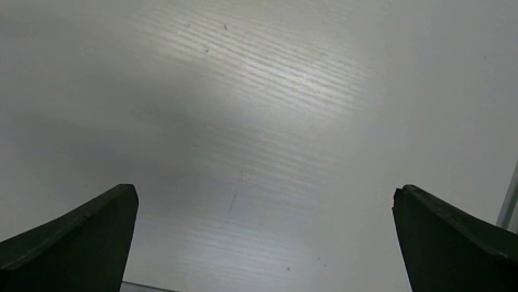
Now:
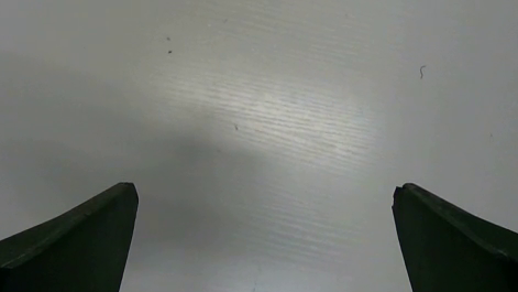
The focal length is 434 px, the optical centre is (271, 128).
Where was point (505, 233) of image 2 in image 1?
on the gripper
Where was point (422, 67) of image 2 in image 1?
out of view
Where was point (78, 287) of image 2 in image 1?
on the gripper
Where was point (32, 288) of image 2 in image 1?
on the gripper
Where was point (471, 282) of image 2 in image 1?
on the gripper
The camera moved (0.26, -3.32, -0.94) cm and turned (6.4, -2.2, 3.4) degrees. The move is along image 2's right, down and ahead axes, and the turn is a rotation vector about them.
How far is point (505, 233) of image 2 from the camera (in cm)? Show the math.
Match in image 1: it moves with the camera, so can't triangulate
Depth by eye ~ 9.7 cm
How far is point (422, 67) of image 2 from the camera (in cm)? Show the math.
Match in image 1: out of view, so can't triangulate
Depth by eye ~ 32.8 cm
